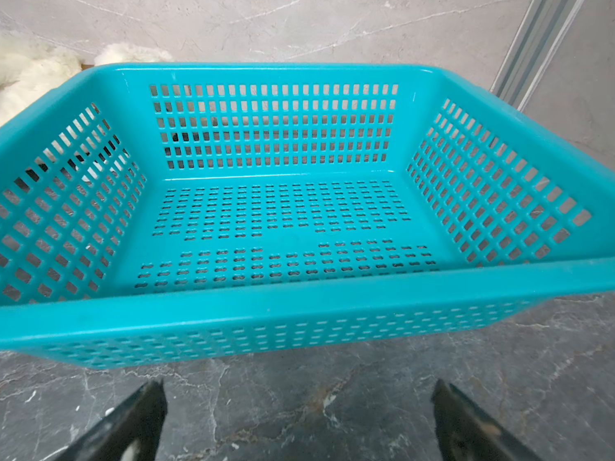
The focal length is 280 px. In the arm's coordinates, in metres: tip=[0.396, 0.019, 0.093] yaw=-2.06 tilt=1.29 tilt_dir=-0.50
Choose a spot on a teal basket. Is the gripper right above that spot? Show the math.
Teal basket: pixel (306, 306)
Where the gripper would land: (297, 453)
Error right in the image ~ -0.001 m
Error up in the image ~ 0.020 m
Image right, in the arm's axes = (cos(yaw), sin(yaw)) = (cos(-2.06), sin(-2.06)) = (-0.470, -0.883)
Image up, in the arm's axes = (-sin(yaw), cos(yaw)) = (0.883, -0.470)
Move = error right * image right + error up * image up = -0.001 * (-0.470, -0.883) + 0.020 * (0.883, -0.470) = (0.018, -0.009) m
New position = tip + move = (0.396, 0.019) + (0.018, -0.009) = (0.414, 0.010) m
Distance to move = sqrt(0.018**2 + (-0.009)**2) = 0.02012 m
Lined up (within 0.02 m)? 0.02012 >= 0.02, so no
